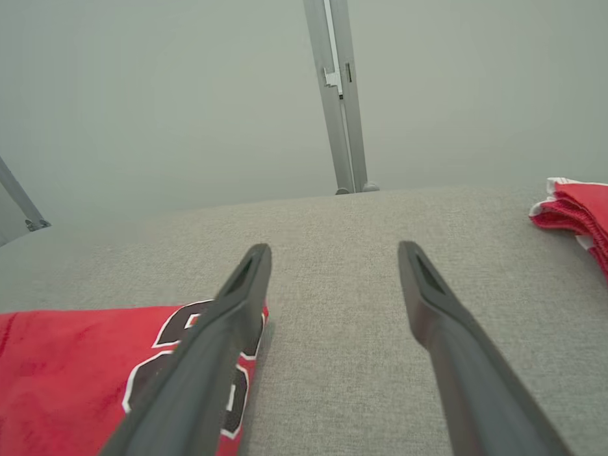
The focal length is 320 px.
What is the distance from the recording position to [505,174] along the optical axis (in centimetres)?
65.7

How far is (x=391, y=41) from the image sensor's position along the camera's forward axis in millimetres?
583

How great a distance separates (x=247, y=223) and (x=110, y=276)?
0.571ft

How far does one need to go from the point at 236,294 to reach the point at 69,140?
3.339ft

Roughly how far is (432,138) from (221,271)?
52.9 cm

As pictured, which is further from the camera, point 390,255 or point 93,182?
point 93,182

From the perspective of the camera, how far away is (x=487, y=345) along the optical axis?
6.7 cm

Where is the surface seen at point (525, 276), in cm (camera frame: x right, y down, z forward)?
(18.6, 4.1, 25.8)

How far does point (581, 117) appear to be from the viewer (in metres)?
0.561

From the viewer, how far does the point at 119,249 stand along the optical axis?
454 millimetres

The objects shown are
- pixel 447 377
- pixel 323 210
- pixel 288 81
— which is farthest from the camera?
pixel 288 81

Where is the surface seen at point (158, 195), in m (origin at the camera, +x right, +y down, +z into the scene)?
(-0.399, -0.089, 0.903)

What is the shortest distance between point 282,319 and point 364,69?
1.768ft

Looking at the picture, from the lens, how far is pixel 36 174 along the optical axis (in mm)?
960

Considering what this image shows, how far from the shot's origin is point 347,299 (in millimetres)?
278

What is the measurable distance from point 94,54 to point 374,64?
620mm

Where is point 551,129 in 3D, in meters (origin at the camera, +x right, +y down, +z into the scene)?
(0.480, -0.191, 0.587)

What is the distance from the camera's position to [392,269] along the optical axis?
0.975 feet

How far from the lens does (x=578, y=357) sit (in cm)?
19.5

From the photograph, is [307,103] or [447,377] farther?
[307,103]

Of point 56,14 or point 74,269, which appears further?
point 56,14

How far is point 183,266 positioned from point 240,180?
18.63 inches

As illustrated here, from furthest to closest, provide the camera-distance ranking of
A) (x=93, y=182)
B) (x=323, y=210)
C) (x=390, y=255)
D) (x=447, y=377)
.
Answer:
1. (x=93, y=182)
2. (x=323, y=210)
3. (x=390, y=255)
4. (x=447, y=377)
